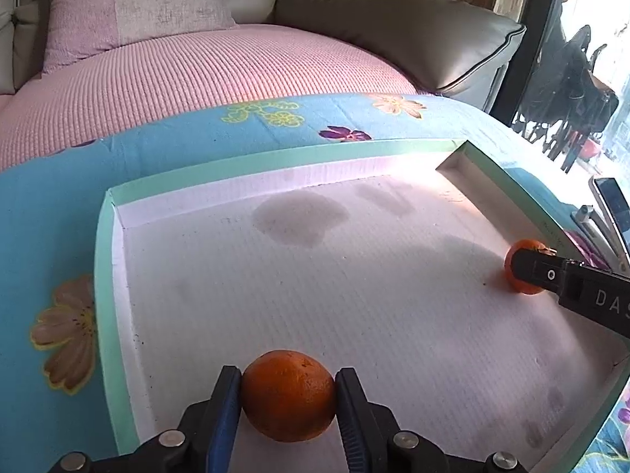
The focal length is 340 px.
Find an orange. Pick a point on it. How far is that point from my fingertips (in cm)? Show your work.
Where the fingertips would meet: pixel (283, 375), depth ≈ 13.1 cm
Orange: pixel (289, 397), depth ≈ 10.6 cm
Forward = object depth - fingertip depth = 10.6 - 13.1 = -2.5 cm
Right of the fingertips ≈ 0.2 cm
Down from the fingertips ≈ 0.1 cm
Distance = sqrt(forward^2 + right^2 + down^2) = sqrt((-2.5)^2 + 0.2^2 + 0.1^2) = 2.5 cm
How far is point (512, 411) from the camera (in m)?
0.14
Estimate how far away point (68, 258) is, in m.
0.18
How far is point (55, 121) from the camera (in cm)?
29.3
